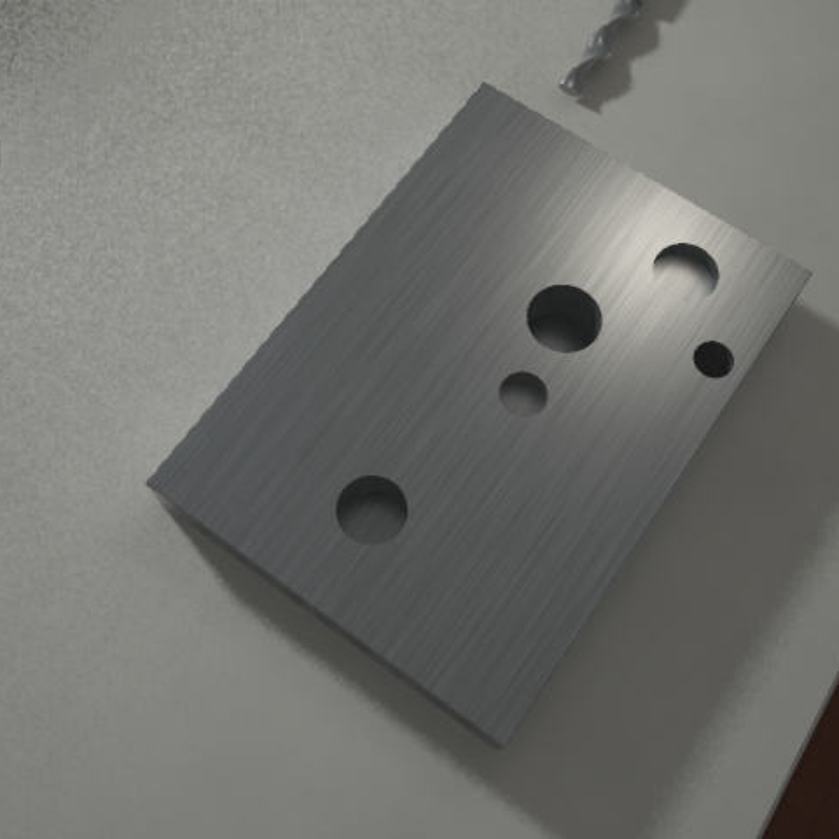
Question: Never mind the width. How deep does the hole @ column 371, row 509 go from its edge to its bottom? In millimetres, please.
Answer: About 19 millimeters

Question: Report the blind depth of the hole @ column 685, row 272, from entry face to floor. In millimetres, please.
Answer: About 8 millimeters

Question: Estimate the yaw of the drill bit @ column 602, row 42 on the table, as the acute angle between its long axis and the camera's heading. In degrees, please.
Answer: About 27°

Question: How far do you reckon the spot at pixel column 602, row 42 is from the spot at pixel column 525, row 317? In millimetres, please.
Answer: About 145 millimeters

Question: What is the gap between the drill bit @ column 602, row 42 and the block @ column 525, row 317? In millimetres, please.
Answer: About 31 millimeters

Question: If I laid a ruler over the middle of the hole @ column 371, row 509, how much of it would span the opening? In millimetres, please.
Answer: About 24 millimeters

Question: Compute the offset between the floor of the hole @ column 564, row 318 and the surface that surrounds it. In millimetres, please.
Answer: About 23 millimeters

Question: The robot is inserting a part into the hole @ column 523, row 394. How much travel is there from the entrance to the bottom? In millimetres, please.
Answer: About 9 millimeters

